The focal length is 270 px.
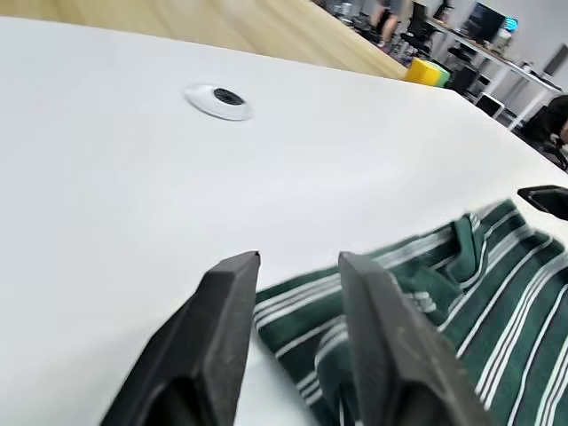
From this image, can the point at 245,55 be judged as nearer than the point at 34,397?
No

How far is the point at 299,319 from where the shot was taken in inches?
5.60

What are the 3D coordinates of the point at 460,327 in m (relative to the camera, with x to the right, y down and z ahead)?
(0.115, 0.066, 0.183)

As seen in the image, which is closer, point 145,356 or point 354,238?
point 145,356

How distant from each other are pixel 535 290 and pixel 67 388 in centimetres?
33.1

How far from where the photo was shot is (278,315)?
0.458 feet

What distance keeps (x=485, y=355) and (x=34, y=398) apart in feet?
0.76

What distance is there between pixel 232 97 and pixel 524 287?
320mm

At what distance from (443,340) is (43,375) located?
130mm

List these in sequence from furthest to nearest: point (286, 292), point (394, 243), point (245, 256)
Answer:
1. point (394, 243)
2. point (286, 292)
3. point (245, 256)

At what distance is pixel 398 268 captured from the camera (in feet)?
0.64

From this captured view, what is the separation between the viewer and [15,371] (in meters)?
0.09

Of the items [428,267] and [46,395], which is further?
[428,267]

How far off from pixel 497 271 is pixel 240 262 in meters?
0.26

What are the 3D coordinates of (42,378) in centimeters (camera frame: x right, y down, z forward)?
(-8.9, 5.3, 9.4)

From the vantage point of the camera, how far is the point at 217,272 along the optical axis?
0.250 feet

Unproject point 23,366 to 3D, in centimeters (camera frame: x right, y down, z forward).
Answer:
(-9.6, 4.9, 9.4)

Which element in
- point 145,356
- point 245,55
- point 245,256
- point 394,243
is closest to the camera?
point 145,356

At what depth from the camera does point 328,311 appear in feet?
0.49

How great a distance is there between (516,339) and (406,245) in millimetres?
99

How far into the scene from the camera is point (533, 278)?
0.25 metres

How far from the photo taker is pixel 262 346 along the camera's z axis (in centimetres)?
12.8

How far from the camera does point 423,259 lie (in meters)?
0.21
